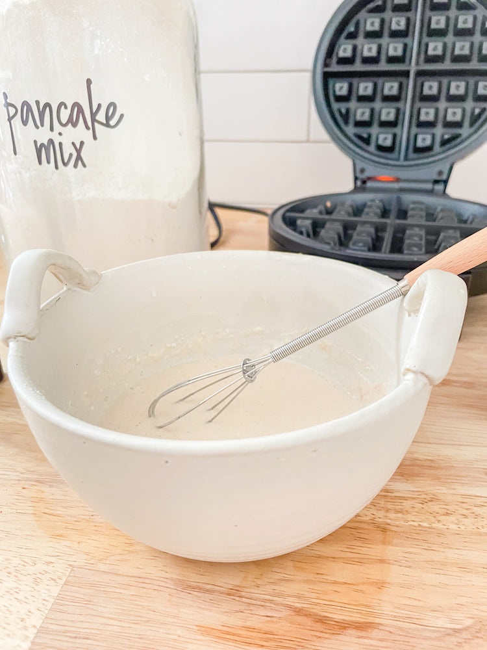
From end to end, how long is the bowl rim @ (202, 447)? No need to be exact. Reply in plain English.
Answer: Roughly 17 centimetres.
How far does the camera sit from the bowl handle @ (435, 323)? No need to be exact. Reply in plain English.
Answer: Estimated at 35 centimetres.
